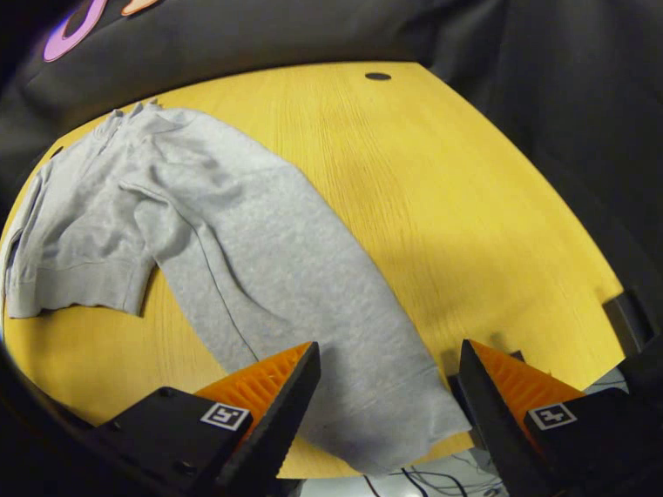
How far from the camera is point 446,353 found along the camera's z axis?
0.563 ft

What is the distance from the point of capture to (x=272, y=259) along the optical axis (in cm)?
22.3

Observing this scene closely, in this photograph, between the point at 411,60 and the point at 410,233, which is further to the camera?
the point at 411,60

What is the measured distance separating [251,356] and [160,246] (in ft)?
0.458

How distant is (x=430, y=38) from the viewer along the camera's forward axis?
1.581ft

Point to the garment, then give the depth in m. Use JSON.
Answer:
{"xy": [244, 241], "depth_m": 0.234}

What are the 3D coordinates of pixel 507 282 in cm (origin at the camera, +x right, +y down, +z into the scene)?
(14.5, 3.5, 19.9)

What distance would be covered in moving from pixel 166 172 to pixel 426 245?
0.935ft

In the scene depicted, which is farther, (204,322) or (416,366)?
(204,322)

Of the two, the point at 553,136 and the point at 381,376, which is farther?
the point at 553,136

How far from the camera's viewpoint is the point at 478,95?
612 mm

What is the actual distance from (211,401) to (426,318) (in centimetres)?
15.8

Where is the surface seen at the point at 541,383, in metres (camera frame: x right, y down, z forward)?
(0.078, 0.065, 0.076)

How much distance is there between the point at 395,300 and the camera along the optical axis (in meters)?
0.194

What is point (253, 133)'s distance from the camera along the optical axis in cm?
34.2

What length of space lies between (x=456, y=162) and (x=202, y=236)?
289 millimetres

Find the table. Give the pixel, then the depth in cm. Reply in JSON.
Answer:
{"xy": [443, 196], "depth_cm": 25.9}

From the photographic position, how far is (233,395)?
9.3cm

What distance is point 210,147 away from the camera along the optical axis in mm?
305

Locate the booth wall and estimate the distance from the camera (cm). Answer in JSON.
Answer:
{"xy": [619, 127], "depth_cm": 28.7}
